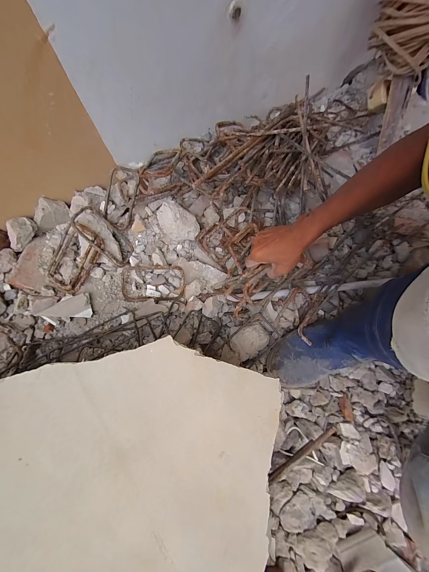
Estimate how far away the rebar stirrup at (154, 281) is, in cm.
56.8
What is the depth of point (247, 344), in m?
0.502
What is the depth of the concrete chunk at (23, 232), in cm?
58.0
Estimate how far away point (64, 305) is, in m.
0.535
